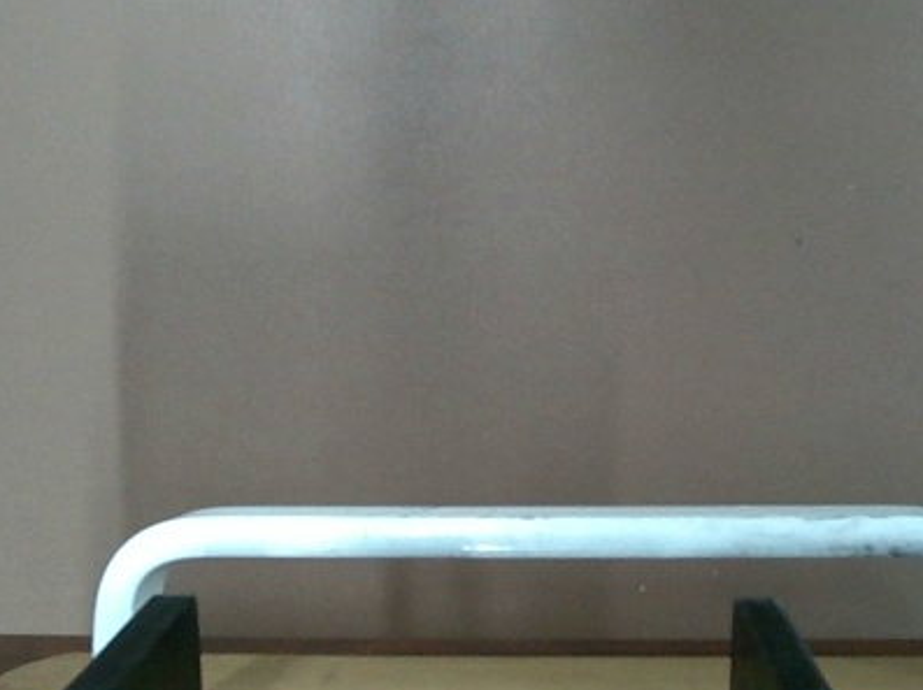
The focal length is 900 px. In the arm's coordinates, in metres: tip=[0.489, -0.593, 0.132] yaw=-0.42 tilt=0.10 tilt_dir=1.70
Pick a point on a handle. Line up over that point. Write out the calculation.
Handle: at (563, 533)
Going straight down, the gripper lands at: (468, 642)
Error right in the picture ≈ 0.019 m
Error up in the picture ≈ 0.022 m
Picture right, in the arm's axes = (cos(yaw), sin(yaw)) = (cos(-0.42), sin(-0.42)) = (0.913, -0.408)
Picture up, in the arm's axes = (-sin(yaw), cos(yaw)) = (0.408, 0.913)
Move = error right × picture right + error up × picture up = 0.019 × (0.913, -0.408) + 0.022 × (0.408, 0.913) = (0.026, 0.012) m
Target = tip + move = (0.489, -0.593) + (0.026, 0.012) = (0.515, -0.581) m
Distance to move = √(0.026² + 0.012²) = 0.029 m
Lined up before moving (within 0.02 m)? 0.029 ≥ 0.02, so no
